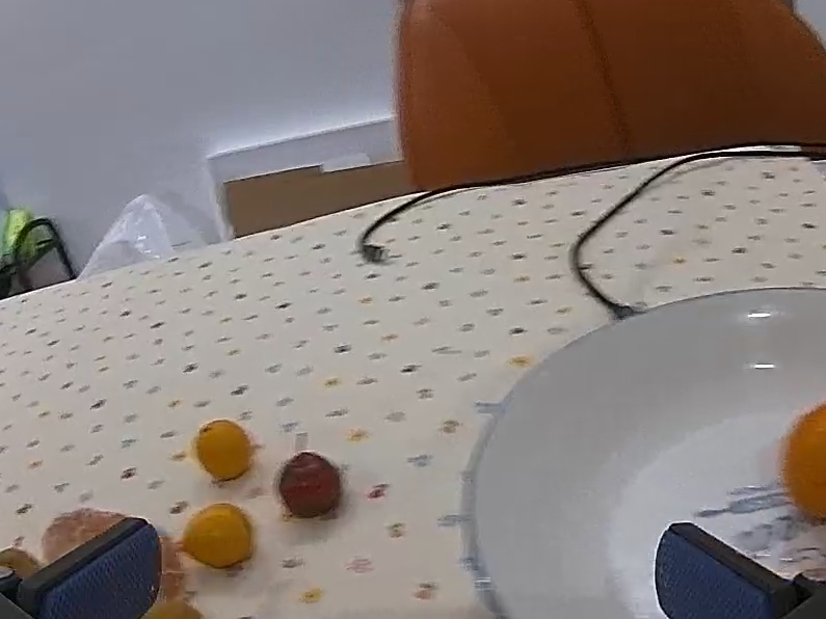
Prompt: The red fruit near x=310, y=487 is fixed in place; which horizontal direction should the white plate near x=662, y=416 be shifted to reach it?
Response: left

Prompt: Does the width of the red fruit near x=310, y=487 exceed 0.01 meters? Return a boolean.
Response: True

